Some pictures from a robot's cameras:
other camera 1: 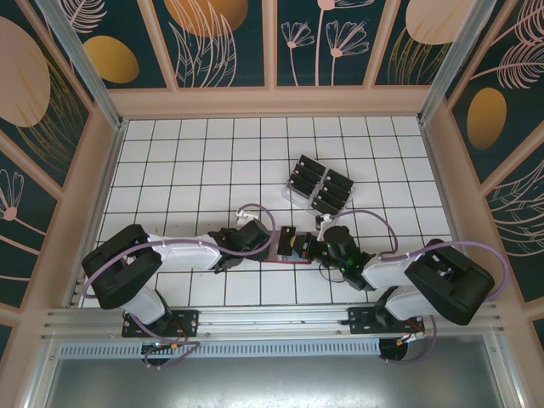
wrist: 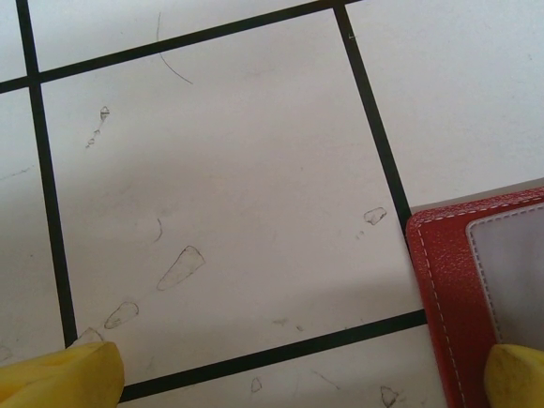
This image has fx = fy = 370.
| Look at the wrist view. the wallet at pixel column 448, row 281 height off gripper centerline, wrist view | 1.5 cm up |
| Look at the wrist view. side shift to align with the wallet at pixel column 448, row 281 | 3.9 cm to the right |
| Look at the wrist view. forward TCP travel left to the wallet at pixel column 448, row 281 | 1.5 cm |
